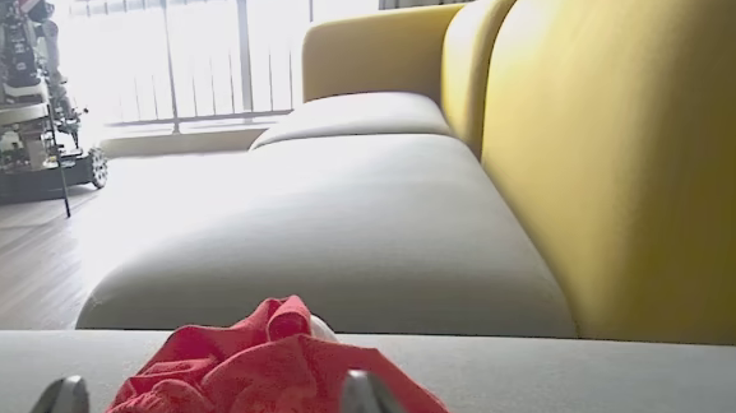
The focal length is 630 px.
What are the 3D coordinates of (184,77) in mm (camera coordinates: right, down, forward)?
(-1195, -857, 4209)

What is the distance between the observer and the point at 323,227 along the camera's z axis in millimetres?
887

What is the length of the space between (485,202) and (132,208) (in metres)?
2.044

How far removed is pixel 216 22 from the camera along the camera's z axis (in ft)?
13.601

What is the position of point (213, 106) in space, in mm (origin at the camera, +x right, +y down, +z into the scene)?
(-1011, -667, 4244)

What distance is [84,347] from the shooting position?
489mm

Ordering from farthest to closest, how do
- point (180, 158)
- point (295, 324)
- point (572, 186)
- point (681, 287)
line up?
1. point (180, 158)
2. point (572, 186)
3. point (681, 287)
4. point (295, 324)

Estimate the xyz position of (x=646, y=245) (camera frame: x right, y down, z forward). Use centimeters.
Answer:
(25.0, 4.1, 66.4)

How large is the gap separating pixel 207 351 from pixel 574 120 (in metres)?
0.660

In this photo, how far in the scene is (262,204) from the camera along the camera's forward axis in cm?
102.0

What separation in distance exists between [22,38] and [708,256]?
3.014 meters

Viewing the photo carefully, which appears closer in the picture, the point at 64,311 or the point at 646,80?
the point at 646,80

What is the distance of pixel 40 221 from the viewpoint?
2.525m

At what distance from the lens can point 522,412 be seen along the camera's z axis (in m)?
0.392

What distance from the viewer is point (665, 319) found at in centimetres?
66.4

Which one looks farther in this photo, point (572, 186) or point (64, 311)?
point (64, 311)

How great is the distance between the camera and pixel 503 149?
1.355 metres

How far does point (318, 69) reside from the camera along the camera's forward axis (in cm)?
308.8

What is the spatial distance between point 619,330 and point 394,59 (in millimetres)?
2424

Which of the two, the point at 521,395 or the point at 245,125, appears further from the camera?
the point at 245,125

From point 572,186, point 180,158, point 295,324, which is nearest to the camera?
point 295,324

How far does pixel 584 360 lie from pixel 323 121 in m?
1.672

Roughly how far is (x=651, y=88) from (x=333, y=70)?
98.32 inches
